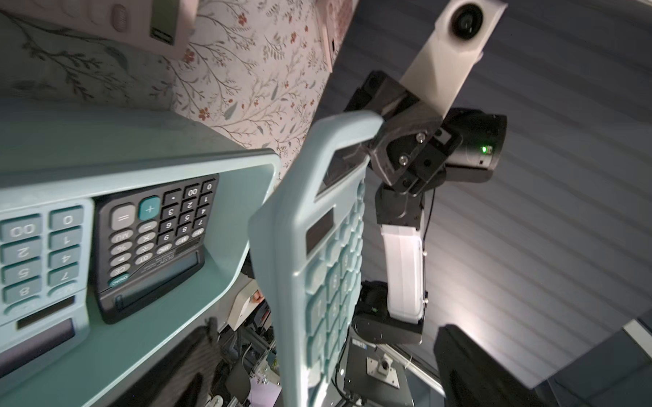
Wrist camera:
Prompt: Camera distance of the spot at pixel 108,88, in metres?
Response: 0.224

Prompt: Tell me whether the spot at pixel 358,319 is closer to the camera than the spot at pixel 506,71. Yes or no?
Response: Yes.

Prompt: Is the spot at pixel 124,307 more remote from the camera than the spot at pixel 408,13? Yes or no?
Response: No.

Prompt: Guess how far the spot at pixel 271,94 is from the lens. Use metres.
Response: 0.449

